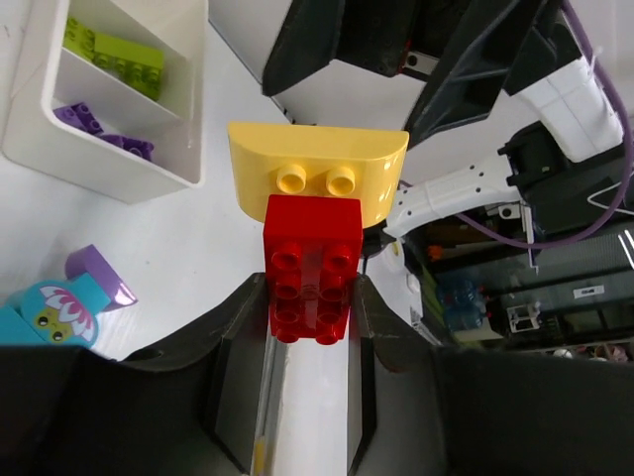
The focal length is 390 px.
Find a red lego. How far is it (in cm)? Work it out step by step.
Position in the image: (313, 233)
Edges: (265, 267), (355, 272)
Apparent size = sqrt((355 - 265)^2 + (272 - 267)^2) = 90 px
True size ≈ 3.0 cm
Distance = focal length * true size / apparent size = 390 * 3.0 / 90 = 13.0 cm
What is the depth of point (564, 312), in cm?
411.0
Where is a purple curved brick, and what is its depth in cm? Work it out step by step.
Position in the image: (86, 260)
Edges: (73, 253), (119, 308)
Apparent size = sqrt((119 - 73)^2 + (308 - 253)^2) = 72 px
True size ≈ 5.9 cm
Distance = focal length * true size / apparent size = 390 * 5.9 / 72 = 32.0 cm
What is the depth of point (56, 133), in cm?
27.1
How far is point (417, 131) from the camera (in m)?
0.162
